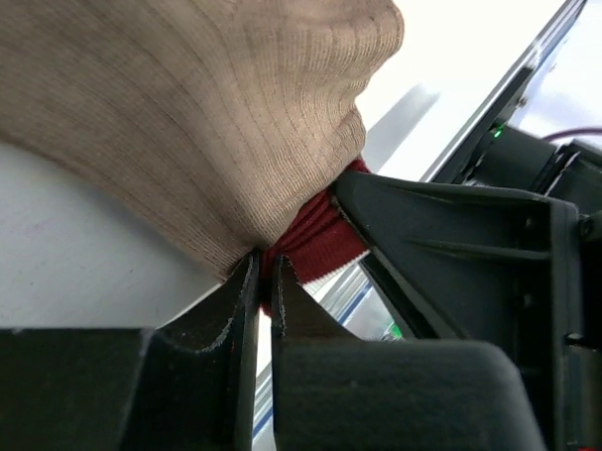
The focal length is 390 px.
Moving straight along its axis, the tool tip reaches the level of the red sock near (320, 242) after 0.007 m.
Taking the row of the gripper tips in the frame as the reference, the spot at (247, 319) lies below it.
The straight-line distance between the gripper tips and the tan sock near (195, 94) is 0.077 m.
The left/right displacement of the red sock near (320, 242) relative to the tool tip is 0.020 m right.
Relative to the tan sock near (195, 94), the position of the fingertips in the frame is lower.
